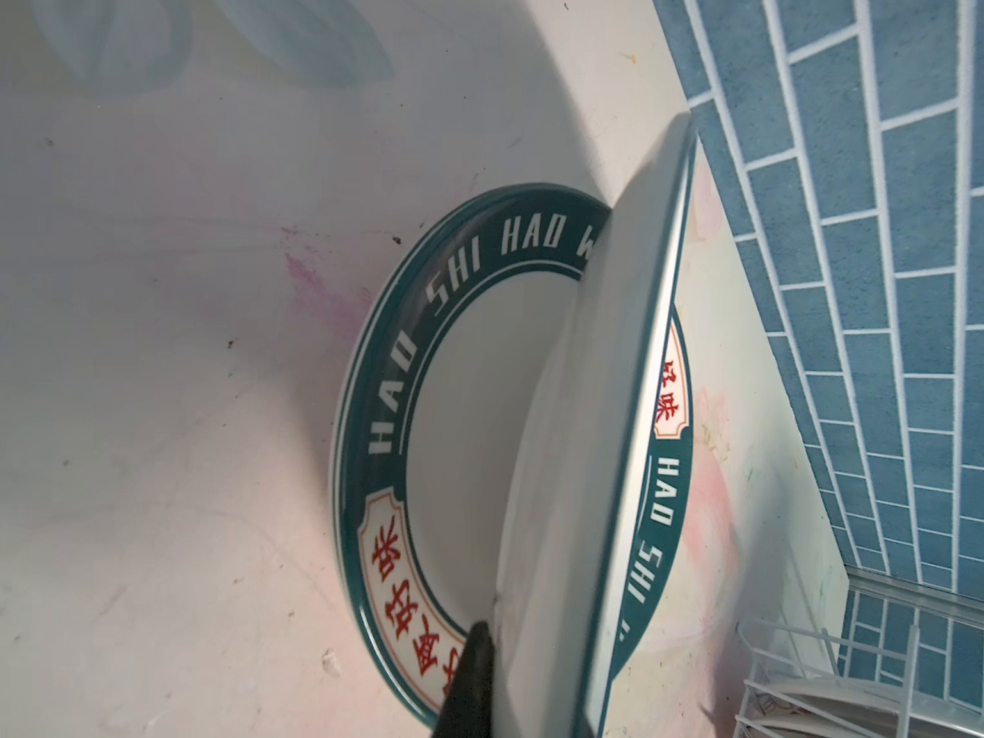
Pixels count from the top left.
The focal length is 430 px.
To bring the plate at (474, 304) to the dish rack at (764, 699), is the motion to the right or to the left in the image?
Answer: right
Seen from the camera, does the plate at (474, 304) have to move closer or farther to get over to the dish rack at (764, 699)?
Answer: farther
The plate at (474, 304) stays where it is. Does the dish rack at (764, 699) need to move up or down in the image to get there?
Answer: up
